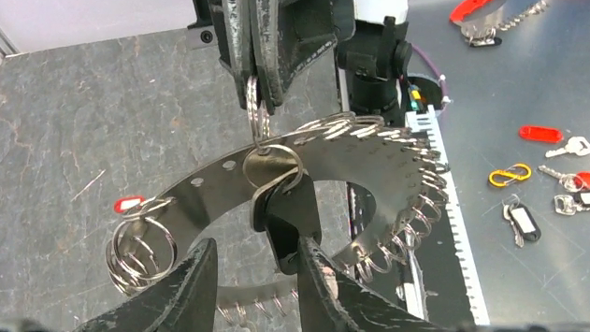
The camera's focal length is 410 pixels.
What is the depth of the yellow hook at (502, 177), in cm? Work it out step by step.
Real size: about 5.7 cm
Edges: (488, 182), (530, 169)
Size in the image = sqrt((530 - 488)^2 + (182 - 169)^2) = 44 px
Depth = focal length * real size / size in the image = 410 * 5.7 / 44 = 53.1 cm
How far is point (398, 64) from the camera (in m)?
0.492
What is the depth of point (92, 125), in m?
0.697
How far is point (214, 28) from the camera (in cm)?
18.2
